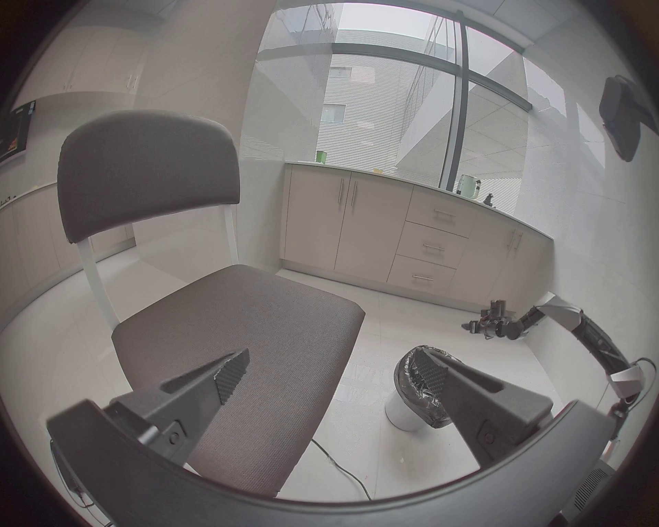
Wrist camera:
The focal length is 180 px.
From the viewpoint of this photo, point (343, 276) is 130 cm away.
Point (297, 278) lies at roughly 131 cm from the camera.
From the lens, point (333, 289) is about 124 cm away.
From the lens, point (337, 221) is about 111 cm away.
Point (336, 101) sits 124 cm from the camera.
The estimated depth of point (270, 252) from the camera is 114 cm.
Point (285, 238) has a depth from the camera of 123 cm.
